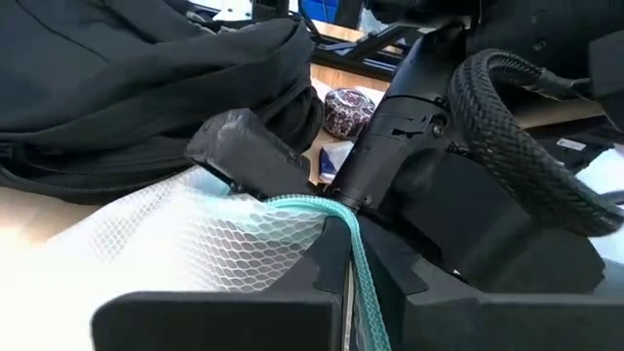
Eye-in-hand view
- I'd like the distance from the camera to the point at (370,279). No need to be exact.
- 0.07 meters.
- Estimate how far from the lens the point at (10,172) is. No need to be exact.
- 0.20 meters.
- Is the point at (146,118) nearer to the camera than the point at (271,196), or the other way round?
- The point at (271,196).
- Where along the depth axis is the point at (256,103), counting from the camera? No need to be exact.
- 0.24 meters.
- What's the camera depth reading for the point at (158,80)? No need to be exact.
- 0.21 meters.
